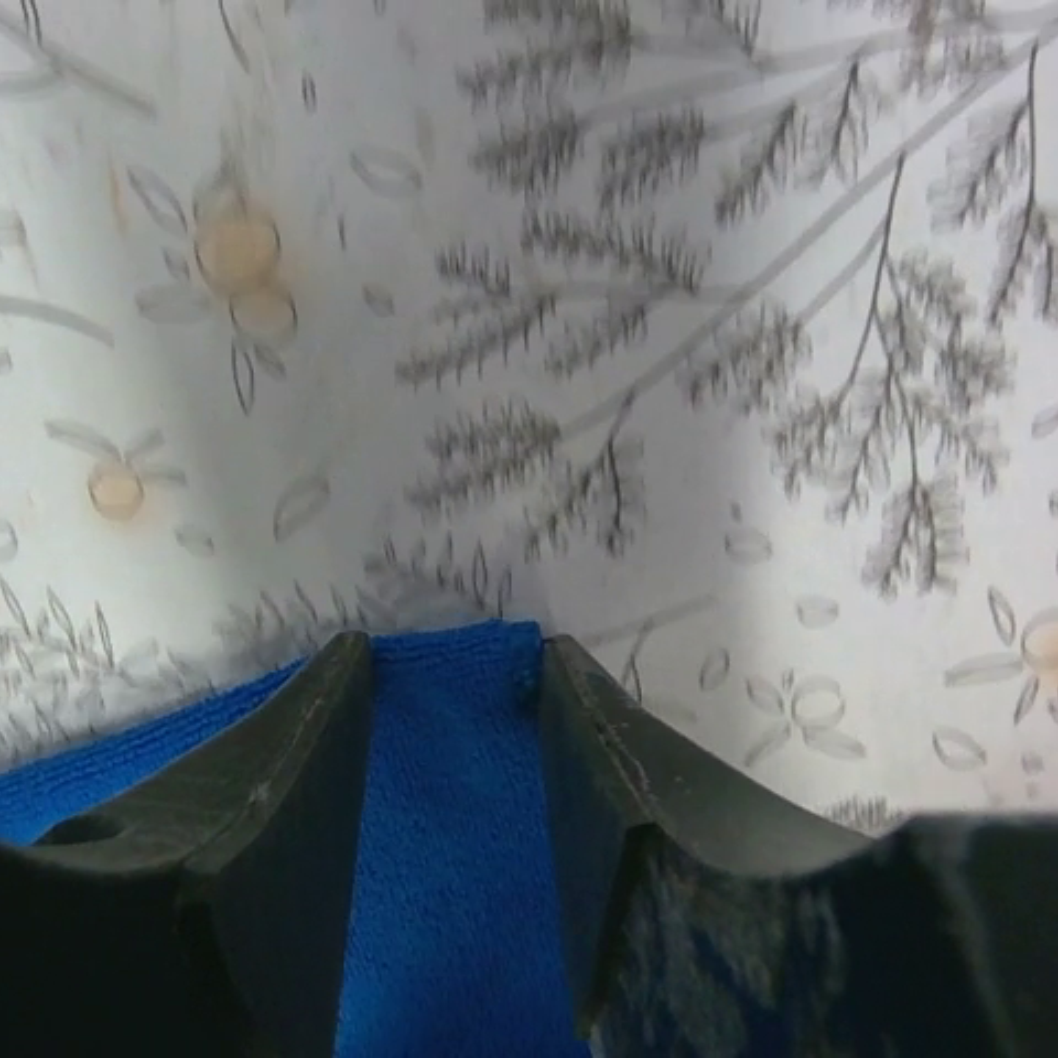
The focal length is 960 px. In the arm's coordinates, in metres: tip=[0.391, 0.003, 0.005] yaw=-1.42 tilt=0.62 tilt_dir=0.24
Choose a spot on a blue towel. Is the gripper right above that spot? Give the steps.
Blue towel: at (452, 935)
Spot straight below the gripper: (453, 646)
Error right in the picture ≈ 0.000 m
Error up in the picture ≈ -0.056 m
Picture right, in the arm's axes = (cos(yaw), sin(yaw)) = (cos(-1.42), sin(-1.42)) = (0.150, -0.989)
Picture up, in the arm's axes = (-sin(yaw), cos(yaw)) = (0.989, 0.150)
Move = error right · picture right + error up · picture up = 0.000 · (0.150, -0.989) + (-0.056) · (0.989, 0.150) = (-0.055, -0.008) m
New position = tip + move = (0.391, 0.003) + (-0.055, -0.008) = (0.336, -0.005) m
Length of the move = √((-0.055)² + (-0.008)²) = 0.056 m
Lined up (within 0.02 m)? 0.056 ≥ 0.02, so no
